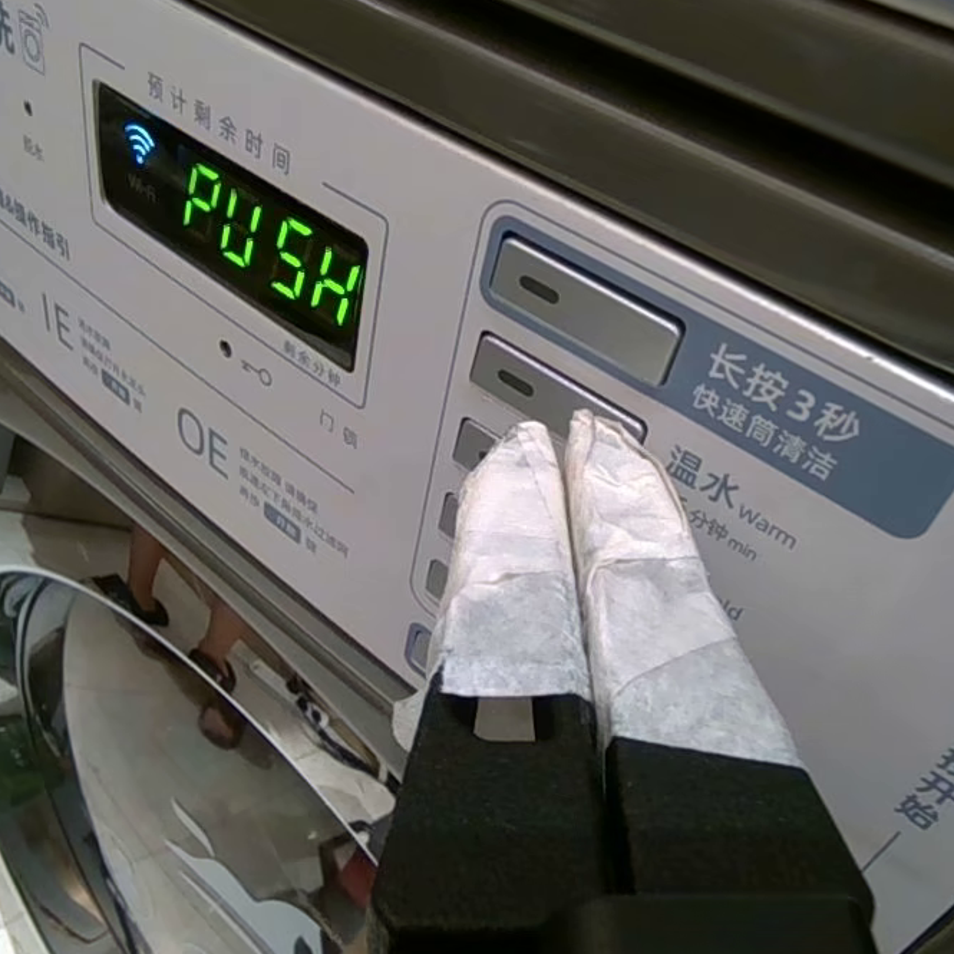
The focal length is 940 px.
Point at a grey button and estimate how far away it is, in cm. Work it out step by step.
Location: (541, 284)
Edges: (495, 263), (673, 357)
Apparent size = sqrt((673 - 495)^2 + (357 - 263)^2) = 201 px
Real size ≈ 3.0 cm
Distance = focal length * real size / apparent size = 940 * 3.0 / 201 = 14.0 cm
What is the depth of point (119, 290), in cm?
19.4
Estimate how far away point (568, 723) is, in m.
0.085
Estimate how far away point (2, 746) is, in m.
0.598
